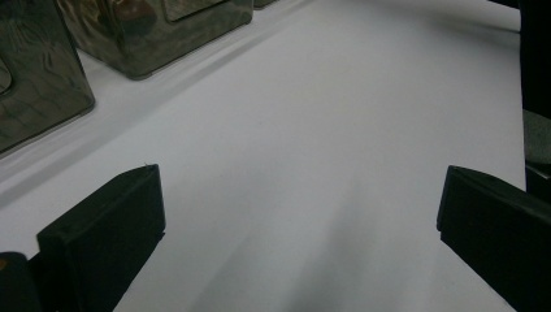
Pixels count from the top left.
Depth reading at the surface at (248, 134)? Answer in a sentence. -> The distance between the lens and the surface at (248, 134) is 18.9 centimeters.
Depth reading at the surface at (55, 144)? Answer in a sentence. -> The distance between the lens and the surface at (55, 144) is 16.3 centimeters.
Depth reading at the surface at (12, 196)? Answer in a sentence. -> The distance between the lens and the surface at (12, 196) is 14.0 centimeters.
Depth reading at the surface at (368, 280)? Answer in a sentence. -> The distance between the lens and the surface at (368, 280) is 13.4 centimeters.
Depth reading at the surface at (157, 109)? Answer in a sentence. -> The distance between the lens and the surface at (157, 109) is 19.4 centimeters.
